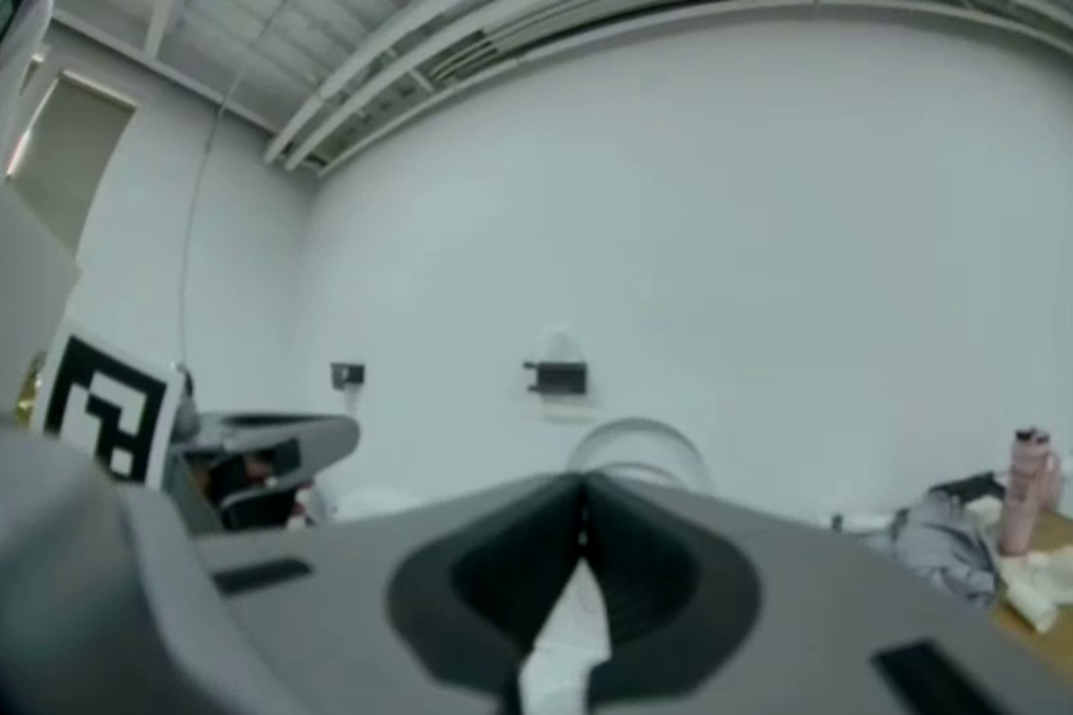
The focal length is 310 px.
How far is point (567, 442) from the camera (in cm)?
90.8
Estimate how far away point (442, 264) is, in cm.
121.4
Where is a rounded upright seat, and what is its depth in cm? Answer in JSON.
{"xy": [636, 442], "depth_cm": 66.5}
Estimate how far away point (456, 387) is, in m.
1.090
